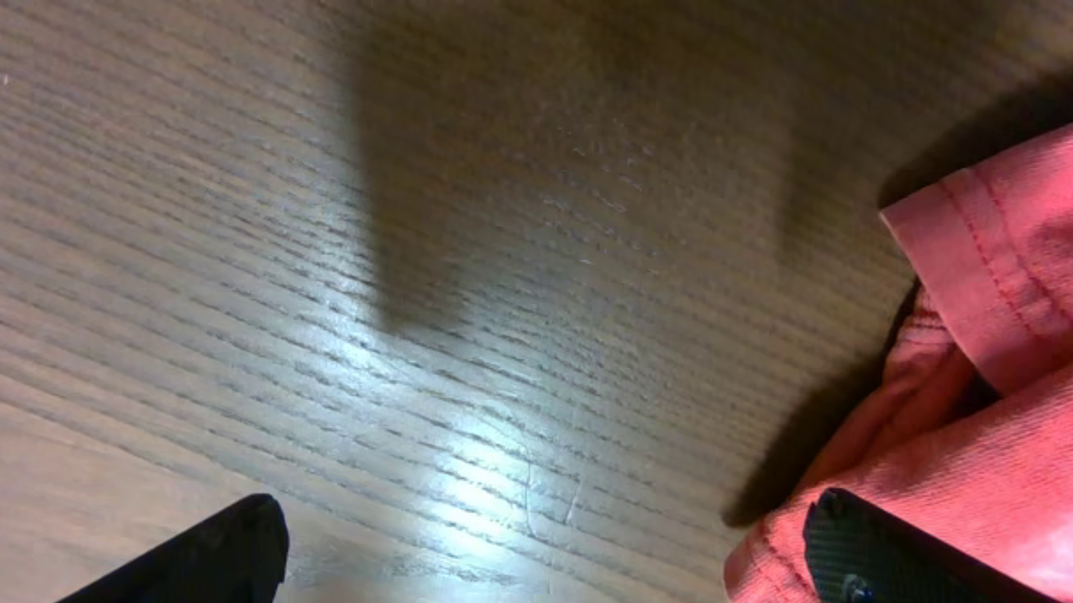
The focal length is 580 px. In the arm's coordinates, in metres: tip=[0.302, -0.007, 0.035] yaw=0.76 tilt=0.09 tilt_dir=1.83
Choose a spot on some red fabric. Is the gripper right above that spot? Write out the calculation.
Red fabric: pixel (992, 476)
Spot straight below the gripper: (535, 386)
Offset right in the picture ≈ 0.089 m
Offset up in the picture ≈ -0.002 m
Picture right, in the arm's axes = (cos(yaw), sin(yaw)) = (cos(0.76), sin(0.76)) = (0.725, 0.689)
Picture up, in the arm's axes = (-sin(yaw), cos(yaw)) = (-0.689, 0.725)
Move = offset right × picture right + offset up × picture up = 0.089 × (0.725, 0.689) + (-0.002) × (-0.689, 0.725) = (0.066, 0.060) m
Goal = tip + move = (0.302, -0.007) + (0.066, 0.060) = (0.368, 0.053) m
Distance to move = √(0.066² + 0.060²) = 0.089 m
Lined up (within 0.02 m)? 0.089 ≥ 0.02, so no
